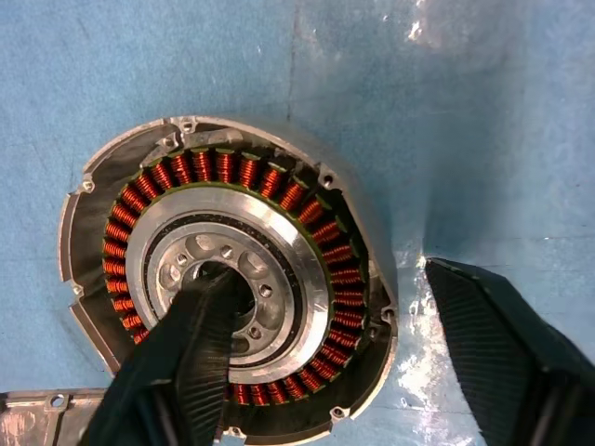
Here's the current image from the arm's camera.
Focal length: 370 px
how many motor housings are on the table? There is one motor housing.
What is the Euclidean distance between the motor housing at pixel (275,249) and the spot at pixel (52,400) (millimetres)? 83
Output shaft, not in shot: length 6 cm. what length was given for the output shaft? 6 cm
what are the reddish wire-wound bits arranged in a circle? copper stator coils
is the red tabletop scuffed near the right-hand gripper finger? it's scuffed, but the tabletop is blue
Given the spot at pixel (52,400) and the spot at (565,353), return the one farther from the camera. spot at pixel (52,400)
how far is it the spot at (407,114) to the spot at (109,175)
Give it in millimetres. 88
